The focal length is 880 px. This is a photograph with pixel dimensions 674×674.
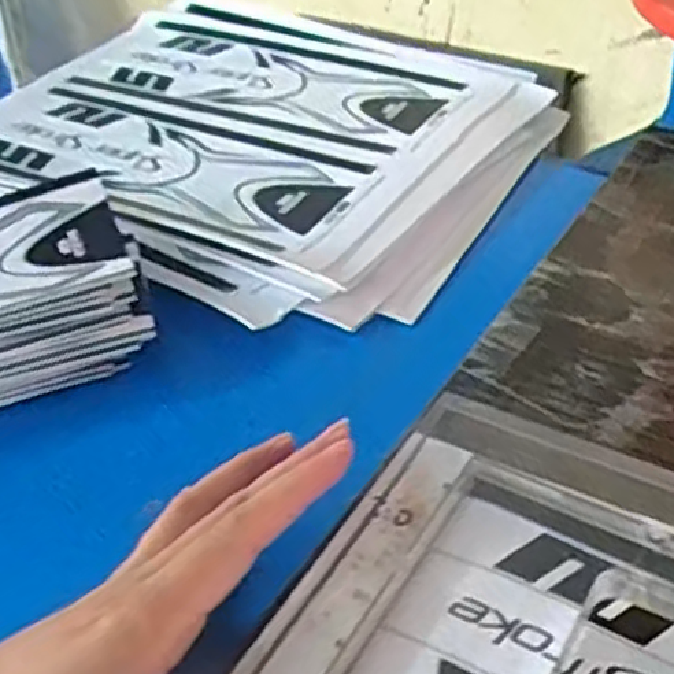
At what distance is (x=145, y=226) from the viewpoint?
48.5 cm

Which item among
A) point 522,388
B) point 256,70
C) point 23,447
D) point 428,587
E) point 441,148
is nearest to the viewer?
point 428,587

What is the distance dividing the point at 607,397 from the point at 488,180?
20.2cm

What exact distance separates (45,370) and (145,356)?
0.150ft

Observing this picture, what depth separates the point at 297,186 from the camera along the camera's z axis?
0.512 meters

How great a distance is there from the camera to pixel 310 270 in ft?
1.468

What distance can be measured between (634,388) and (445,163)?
213mm

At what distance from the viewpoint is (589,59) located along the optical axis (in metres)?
1.097

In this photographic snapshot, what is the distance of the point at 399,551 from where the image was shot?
288 millimetres

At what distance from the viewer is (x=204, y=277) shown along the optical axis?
0.461 metres

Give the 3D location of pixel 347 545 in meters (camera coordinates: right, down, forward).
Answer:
(0.004, 0.071, 0.297)

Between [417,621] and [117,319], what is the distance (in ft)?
0.733

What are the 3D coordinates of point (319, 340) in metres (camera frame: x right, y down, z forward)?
(-0.008, 0.002, 0.435)

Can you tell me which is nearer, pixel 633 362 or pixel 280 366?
pixel 633 362

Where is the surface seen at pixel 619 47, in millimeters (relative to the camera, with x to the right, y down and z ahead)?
(332, -339, 1031)

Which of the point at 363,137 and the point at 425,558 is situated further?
the point at 363,137

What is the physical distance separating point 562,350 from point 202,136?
29.9 cm

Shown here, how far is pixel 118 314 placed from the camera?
1.404ft

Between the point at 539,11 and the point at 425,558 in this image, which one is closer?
the point at 425,558

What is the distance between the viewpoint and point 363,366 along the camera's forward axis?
435 mm

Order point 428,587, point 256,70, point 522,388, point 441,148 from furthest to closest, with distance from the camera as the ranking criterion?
point 256,70 → point 441,148 → point 522,388 → point 428,587

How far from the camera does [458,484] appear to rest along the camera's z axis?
0.302 meters

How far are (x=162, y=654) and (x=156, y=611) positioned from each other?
0.042 feet
